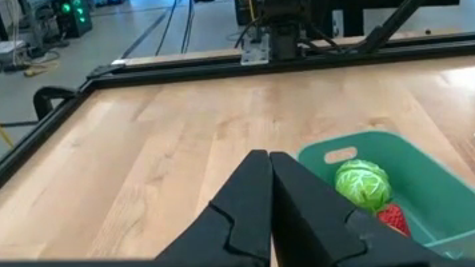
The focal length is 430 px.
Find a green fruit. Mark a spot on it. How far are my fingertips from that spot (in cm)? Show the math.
Where the fingertips would meet: pixel (272, 174), depth ≈ 11.0 cm
Green fruit: pixel (360, 186), depth ≈ 36.8 cm
Ahead = object depth - fingertip depth = 36.8 - 11.0 = 25.8 cm
Right of the fingertips ≈ 9.9 cm
Down from the fingertips ≈ 5.5 cm
Total distance = sqrt(ahead^2 + right^2 + down^2) = sqrt(25.8^2 + 9.9^2 + 5.5^2) = 28.2 cm
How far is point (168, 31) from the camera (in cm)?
387.8
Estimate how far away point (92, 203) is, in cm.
47.3
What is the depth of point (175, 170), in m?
0.517
